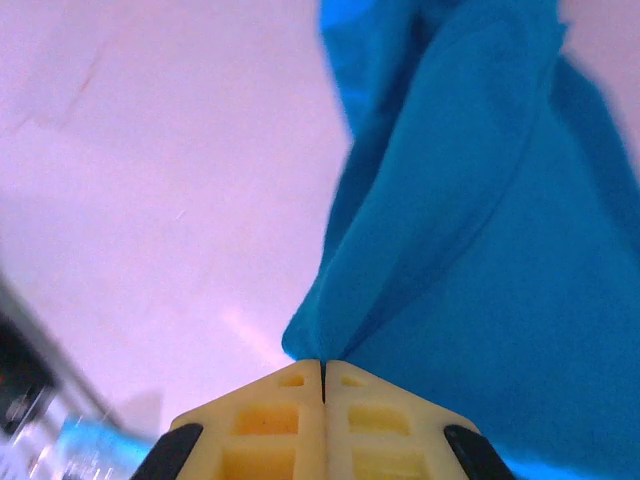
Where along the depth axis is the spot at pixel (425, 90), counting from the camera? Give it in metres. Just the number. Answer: 0.196
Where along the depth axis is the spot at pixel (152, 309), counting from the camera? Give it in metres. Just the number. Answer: 0.309
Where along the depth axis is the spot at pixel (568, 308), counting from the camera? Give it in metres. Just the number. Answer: 0.208
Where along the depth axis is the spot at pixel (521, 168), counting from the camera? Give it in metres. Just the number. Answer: 0.214
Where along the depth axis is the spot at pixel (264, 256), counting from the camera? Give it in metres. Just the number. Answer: 0.282
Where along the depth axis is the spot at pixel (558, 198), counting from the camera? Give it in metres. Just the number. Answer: 0.216
